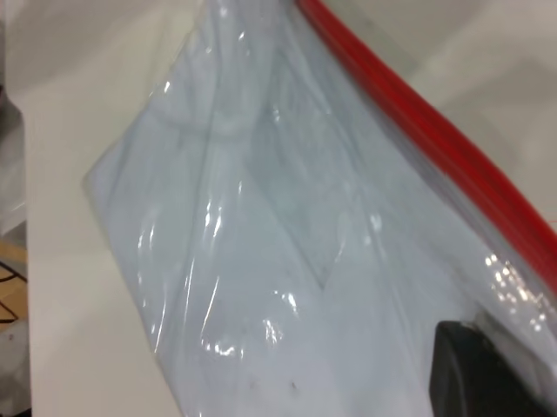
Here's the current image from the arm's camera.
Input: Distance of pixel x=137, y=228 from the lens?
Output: 31.5 centimeters
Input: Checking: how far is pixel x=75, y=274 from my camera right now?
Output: 34.7 centimeters
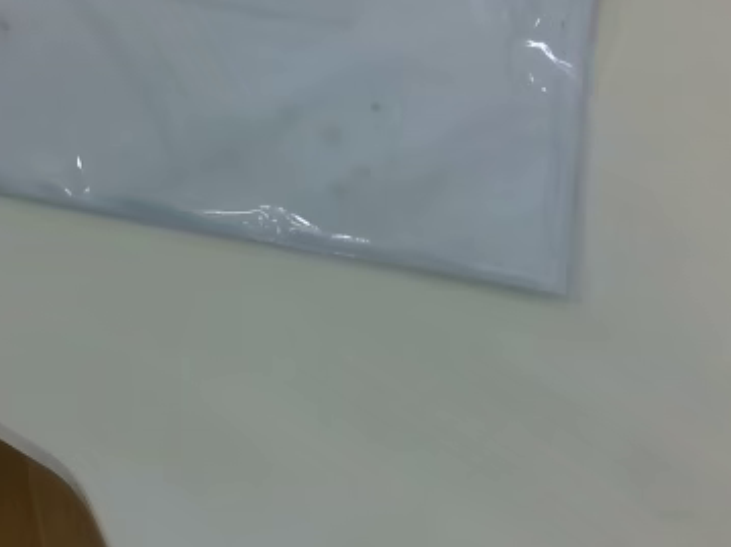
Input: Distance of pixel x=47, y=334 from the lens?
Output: 48.0 centimeters
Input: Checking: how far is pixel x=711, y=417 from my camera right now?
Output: 50.1 centimeters
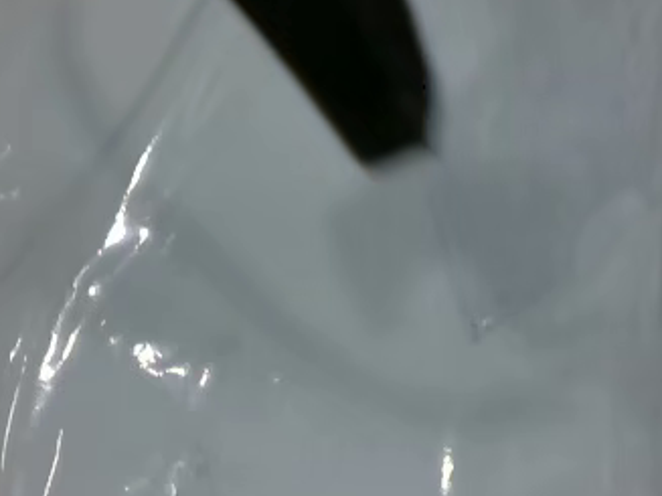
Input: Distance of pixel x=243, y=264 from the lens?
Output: 25.6 centimeters
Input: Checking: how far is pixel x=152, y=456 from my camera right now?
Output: 24.6 centimeters
